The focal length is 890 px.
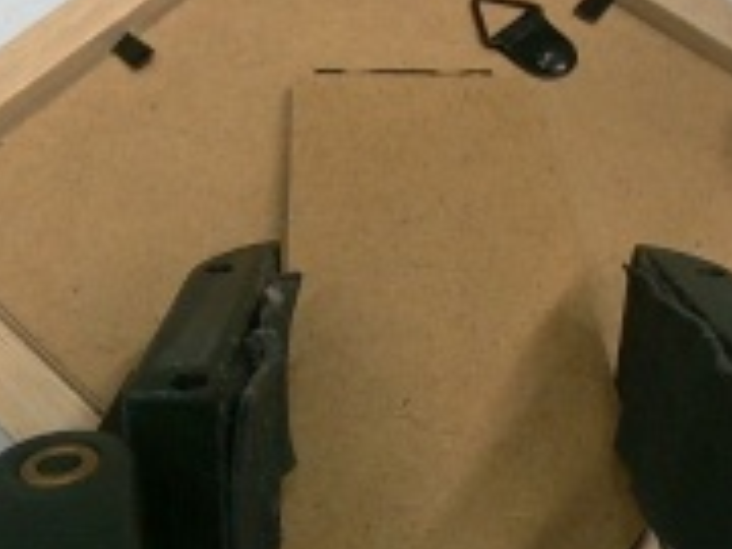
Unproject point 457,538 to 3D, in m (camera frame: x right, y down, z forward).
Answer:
(0.010, 0.030, 0.098)

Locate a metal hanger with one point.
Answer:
(526, 30)

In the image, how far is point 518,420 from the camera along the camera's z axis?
0.308ft

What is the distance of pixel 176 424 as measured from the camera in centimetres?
6.9

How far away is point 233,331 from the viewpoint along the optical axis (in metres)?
0.080

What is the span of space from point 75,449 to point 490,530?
1.91 inches

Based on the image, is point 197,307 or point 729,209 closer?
point 197,307

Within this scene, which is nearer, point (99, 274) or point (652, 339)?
point (652, 339)

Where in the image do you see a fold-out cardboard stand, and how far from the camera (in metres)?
[429,392], 0.095 metres

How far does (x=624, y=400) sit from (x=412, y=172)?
3.8 cm

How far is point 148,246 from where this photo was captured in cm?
12.0

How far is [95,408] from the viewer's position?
0.354 feet

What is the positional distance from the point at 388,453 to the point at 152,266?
0.045m

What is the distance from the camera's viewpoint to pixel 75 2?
0.445 feet

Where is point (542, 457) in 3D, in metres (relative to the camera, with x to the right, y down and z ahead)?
(0.019, 0.019, 0.092)

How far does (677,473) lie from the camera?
0.262 ft

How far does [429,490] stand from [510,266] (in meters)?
0.027

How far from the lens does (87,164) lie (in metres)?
0.126
